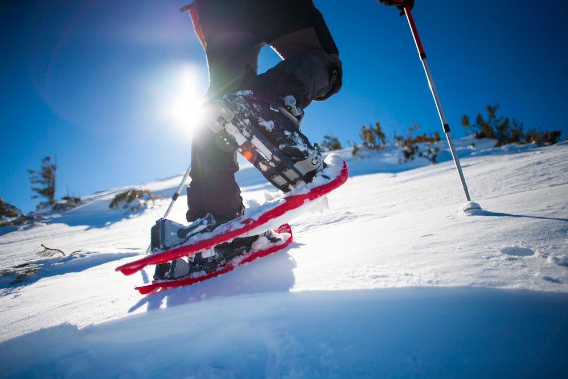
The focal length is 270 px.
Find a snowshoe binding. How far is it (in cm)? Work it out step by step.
Position in the image: (212, 257)
Endpoints: (154, 277), (275, 234)
Span in pixels = sqrt((275 - 154)**2 + (277 - 234)**2) = 128 px
Actual span ~ 35.6 cm
Depth = focal length * actual span / span in pixels = 270 * 35.6 / 128 = 75.1 cm
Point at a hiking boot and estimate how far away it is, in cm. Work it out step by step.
Position in the image: (271, 129)
Endpoints: (224, 95), (316, 171)
Span in pixels = sqrt((316 - 224)**2 + (171 - 95)**2) = 119 px
Actual span ~ 31.7 cm
Depth = focal length * actual span / span in pixels = 270 * 31.7 / 119 = 71.9 cm
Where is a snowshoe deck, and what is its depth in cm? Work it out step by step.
Position in the image: (254, 217)
Endpoints: (124, 273), (347, 174)
Span in pixels = sqrt((347 - 124)**2 + (273 - 174)**2) = 244 px
Actual span ~ 59.2 cm
Depth = focal length * actual span / span in pixels = 270 * 59.2 / 244 = 65.5 cm
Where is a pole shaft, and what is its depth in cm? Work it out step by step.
Position in the image: (437, 99)
Endpoints: (406, 5), (469, 199)
Span in pixels = sqrt((469 - 406)**2 + (199 - 5)**2) = 204 px
Actual span ~ 90.4 cm
Depth = focal length * actual span / span in pixels = 270 * 90.4 / 204 = 119.6 cm
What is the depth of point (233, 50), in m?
0.773
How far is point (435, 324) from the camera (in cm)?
37.1
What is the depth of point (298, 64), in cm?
75.4
